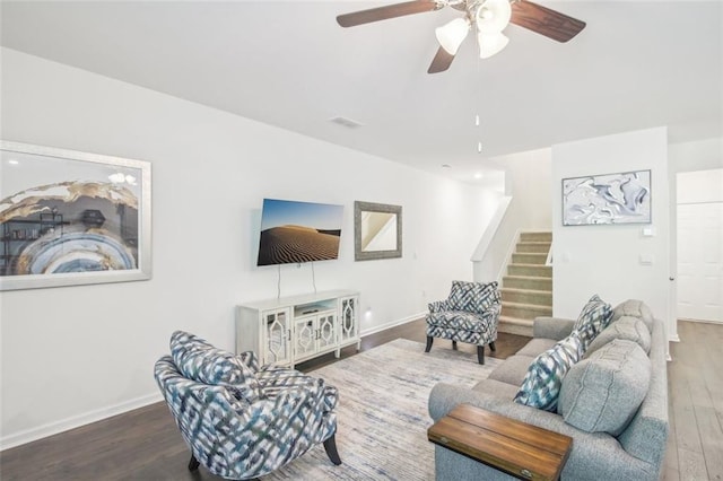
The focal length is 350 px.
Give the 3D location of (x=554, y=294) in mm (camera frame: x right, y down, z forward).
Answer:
(2395, 667, 4379)

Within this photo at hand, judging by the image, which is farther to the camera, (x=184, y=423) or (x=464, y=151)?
(x=464, y=151)

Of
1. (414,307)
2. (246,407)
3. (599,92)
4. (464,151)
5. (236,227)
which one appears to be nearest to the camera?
(246,407)

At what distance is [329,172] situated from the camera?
442cm

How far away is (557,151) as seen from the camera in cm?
432

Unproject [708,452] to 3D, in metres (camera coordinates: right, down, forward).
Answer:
(2.18, 1.33, 2.21)

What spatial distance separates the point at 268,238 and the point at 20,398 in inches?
81.6

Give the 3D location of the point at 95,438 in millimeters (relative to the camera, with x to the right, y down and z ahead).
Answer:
(-1809, 1348, 2395)

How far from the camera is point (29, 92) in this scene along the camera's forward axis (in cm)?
235

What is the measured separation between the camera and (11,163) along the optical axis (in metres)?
2.26

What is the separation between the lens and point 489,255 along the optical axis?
17.6 ft

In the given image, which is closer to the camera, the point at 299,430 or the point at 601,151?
the point at 299,430

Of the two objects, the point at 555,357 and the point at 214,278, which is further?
the point at 214,278

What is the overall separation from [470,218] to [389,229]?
9.73 feet

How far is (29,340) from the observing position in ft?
7.73

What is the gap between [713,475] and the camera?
1.99m

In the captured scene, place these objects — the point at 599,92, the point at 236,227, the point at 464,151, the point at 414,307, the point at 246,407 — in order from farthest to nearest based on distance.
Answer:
the point at 414,307 > the point at 464,151 > the point at 236,227 > the point at 599,92 > the point at 246,407

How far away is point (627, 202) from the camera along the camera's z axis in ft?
12.8

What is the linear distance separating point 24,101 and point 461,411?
10.7 feet

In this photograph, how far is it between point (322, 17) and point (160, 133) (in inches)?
71.4

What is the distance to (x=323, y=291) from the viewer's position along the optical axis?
4293 mm

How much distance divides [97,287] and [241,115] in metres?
1.94

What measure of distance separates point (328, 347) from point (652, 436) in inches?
119
